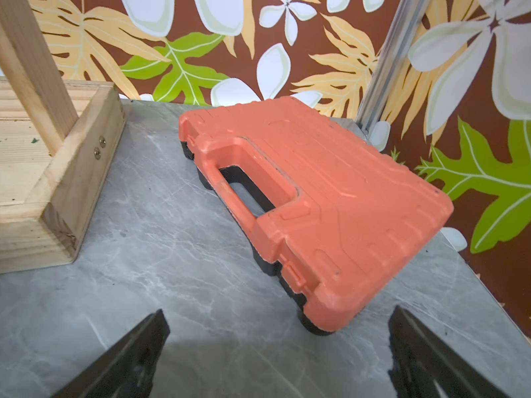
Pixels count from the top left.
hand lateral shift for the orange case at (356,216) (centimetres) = right: 6.4
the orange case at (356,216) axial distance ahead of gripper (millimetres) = 98
